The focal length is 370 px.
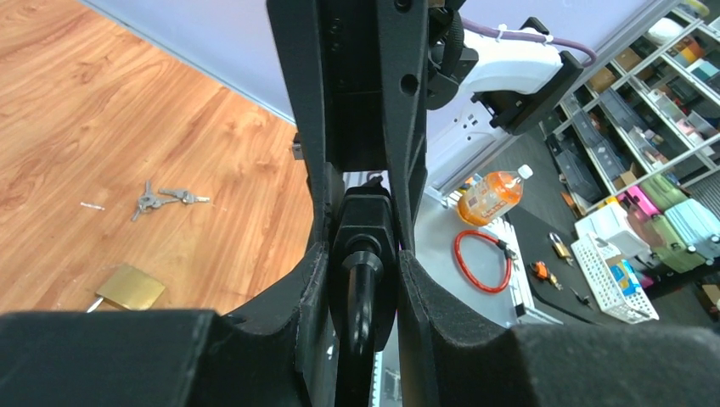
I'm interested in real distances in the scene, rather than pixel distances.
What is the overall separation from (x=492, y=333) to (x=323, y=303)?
0.179 feet

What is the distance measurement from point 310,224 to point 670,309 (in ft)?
15.255

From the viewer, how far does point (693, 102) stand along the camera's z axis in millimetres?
4001

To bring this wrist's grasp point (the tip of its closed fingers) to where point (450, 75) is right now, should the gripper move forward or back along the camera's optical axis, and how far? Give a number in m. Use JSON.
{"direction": "forward", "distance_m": 0.148}

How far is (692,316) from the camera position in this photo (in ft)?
13.269

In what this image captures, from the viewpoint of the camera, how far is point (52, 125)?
1.641ft

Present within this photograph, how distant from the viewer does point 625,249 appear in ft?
11.197

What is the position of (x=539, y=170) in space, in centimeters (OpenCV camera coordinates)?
(206.0, -43.5, 434.7)

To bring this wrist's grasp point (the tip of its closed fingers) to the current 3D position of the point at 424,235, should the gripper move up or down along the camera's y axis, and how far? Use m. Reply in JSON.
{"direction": "down", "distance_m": 0.046}

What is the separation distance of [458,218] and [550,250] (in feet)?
1.509

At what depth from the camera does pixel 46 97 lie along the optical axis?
519 millimetres

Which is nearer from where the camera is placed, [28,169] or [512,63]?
[512,63]

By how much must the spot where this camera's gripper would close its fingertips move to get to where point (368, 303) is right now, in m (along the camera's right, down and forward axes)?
(0.001, 0.011, -0.039)

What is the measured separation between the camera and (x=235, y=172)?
2.086 ft

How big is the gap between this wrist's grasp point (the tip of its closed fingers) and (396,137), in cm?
5.1

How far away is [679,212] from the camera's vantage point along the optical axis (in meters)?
3.459

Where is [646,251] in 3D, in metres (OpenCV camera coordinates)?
(2.649, 0.417, 3.429)

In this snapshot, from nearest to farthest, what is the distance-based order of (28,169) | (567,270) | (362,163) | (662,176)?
(362,163), (28,169), (567,270), (662,176)

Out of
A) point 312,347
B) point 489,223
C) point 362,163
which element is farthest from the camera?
point 489,223

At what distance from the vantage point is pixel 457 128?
21.57 inches

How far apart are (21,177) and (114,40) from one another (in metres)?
0.339

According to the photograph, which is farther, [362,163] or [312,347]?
[362,163]

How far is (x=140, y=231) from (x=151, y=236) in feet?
0.047

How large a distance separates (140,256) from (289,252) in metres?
0.215

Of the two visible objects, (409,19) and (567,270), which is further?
(567,270)

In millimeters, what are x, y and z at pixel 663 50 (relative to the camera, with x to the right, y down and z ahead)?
(3450, -1824, 4208)

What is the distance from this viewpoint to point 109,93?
1.909 feet
